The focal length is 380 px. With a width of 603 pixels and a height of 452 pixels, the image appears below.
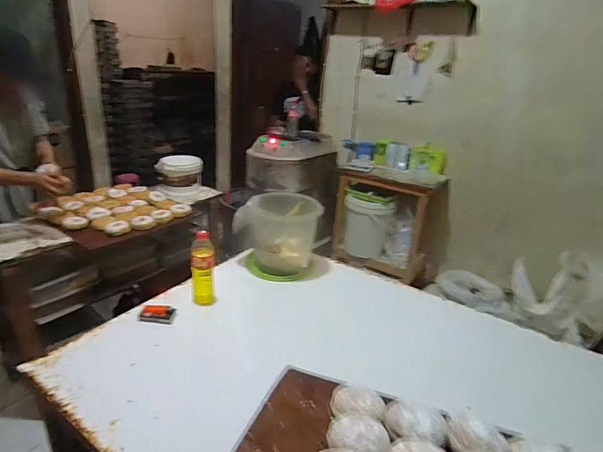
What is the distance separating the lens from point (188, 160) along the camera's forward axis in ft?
6.559

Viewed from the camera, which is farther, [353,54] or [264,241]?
[353,54]

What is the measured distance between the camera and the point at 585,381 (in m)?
1.115

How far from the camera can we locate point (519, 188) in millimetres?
2150

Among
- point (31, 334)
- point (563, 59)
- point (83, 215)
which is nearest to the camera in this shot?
point (31, 334)

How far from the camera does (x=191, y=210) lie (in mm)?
1758

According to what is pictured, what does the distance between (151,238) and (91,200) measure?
33.4 cm

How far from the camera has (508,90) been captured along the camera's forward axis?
6.524ft

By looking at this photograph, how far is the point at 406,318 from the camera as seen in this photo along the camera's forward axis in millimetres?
1330

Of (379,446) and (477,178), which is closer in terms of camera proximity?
(379,446)

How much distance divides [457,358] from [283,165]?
132.7cm

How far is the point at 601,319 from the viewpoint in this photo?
1720mm

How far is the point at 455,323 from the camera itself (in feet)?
4.143

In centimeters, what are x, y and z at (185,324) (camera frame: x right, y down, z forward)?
(-33.1, 27.9, 105.9)

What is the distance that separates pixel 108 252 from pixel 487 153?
202.2cm

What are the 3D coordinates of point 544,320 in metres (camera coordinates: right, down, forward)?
(1.224, 0.481, 2.007)

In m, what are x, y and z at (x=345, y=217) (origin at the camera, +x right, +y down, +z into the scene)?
(0.268, -0.050, 2.397)

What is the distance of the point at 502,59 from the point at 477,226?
3.026ft

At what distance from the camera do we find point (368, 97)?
2.442 m

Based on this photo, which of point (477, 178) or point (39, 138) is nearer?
point (39, 138)

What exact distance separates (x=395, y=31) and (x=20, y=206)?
7.086ft

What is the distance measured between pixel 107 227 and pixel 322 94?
171.6 centimetres

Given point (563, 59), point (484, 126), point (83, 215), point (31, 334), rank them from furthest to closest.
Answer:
point (484, 126), point (563, 59), point (83, 215), point (31, 334)
